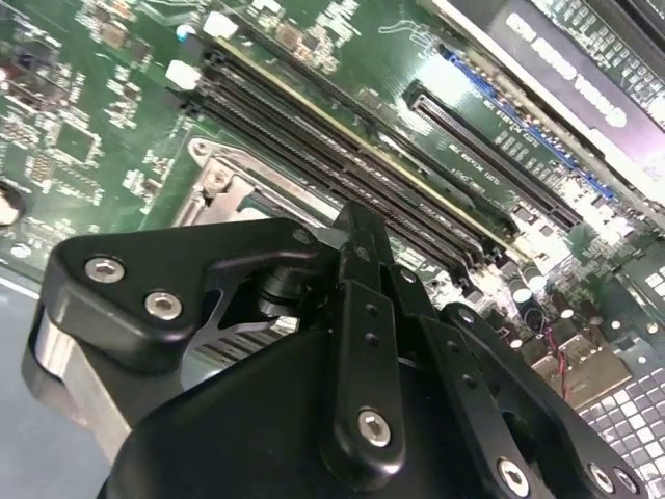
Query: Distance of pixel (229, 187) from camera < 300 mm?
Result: Yes
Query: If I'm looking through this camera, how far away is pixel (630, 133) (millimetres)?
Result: 92 mm
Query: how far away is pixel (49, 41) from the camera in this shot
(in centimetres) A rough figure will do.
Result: 15 cm
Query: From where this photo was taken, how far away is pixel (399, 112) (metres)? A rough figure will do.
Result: 0.16 m
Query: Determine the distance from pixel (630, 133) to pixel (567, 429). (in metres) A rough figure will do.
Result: 0.07 m
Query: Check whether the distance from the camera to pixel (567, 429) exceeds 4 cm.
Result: Yes
